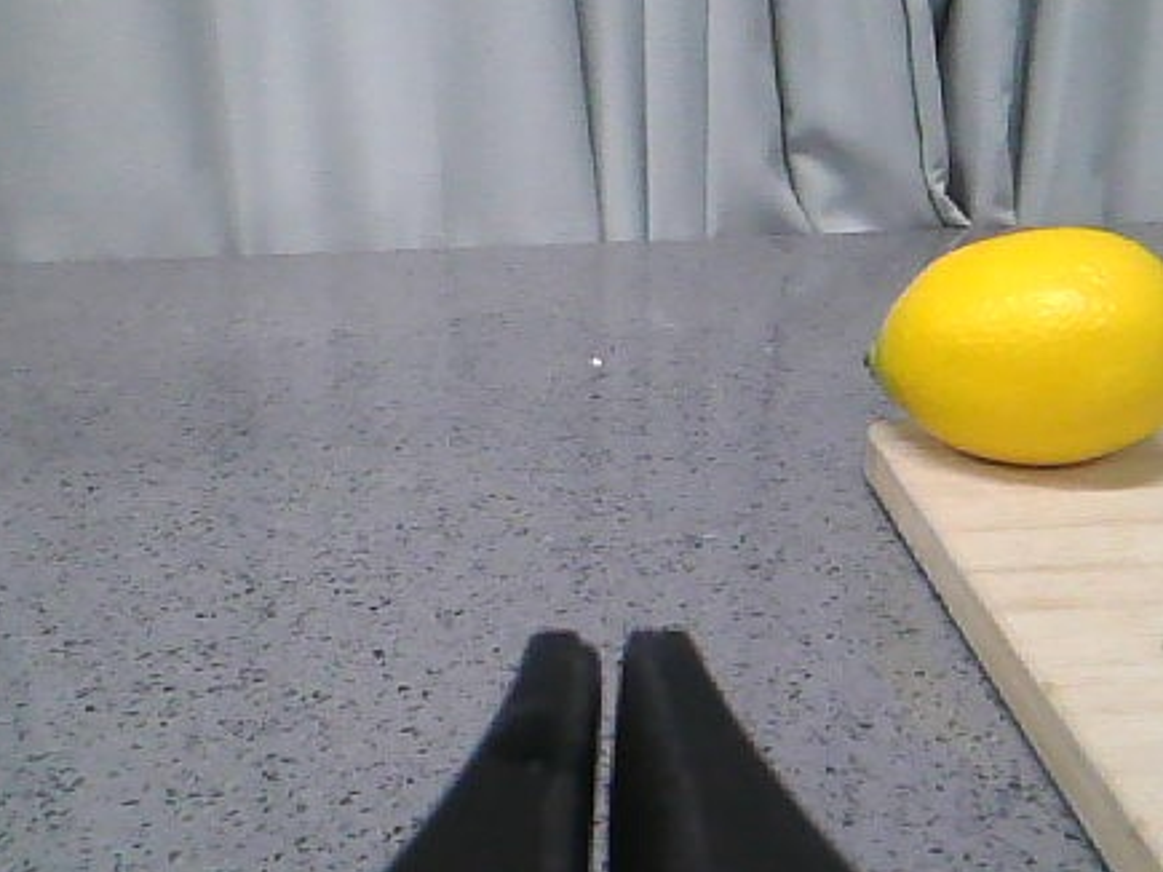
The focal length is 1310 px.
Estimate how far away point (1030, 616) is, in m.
0.300
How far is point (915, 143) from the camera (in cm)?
71.2
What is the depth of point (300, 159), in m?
0.708
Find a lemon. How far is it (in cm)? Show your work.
Location: (1044, 349)
Edges: (947, 445), (1146, 246)
Apparent span = sqrt((1146 - 947)^2 + (445 - 246)^2) = 281 px
True span ≈ 7.5 cm
Depth = focal length * true span / apparent span = 1310 * 7.5 / 281 = 35.0 cm
